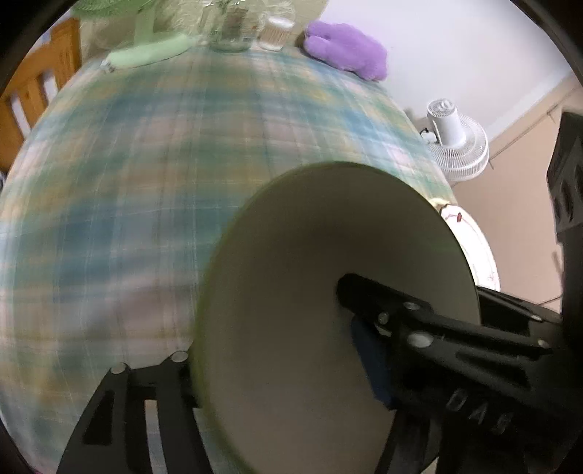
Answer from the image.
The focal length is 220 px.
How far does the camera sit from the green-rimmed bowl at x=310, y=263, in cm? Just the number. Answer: 10.4
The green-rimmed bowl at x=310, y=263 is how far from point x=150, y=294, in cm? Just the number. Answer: 10.7
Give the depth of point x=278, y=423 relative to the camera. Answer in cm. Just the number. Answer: 8.2
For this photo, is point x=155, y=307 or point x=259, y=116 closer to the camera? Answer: point x=155, y=307
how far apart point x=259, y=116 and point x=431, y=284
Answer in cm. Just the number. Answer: 23.5
